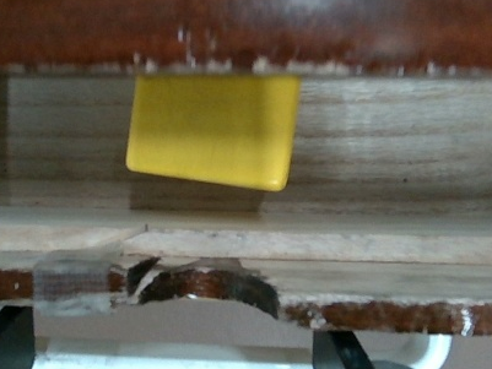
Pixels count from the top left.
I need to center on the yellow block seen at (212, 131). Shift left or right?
right
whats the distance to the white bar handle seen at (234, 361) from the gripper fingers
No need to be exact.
approx. 5 centimeters
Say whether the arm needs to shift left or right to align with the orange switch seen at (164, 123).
not in the image
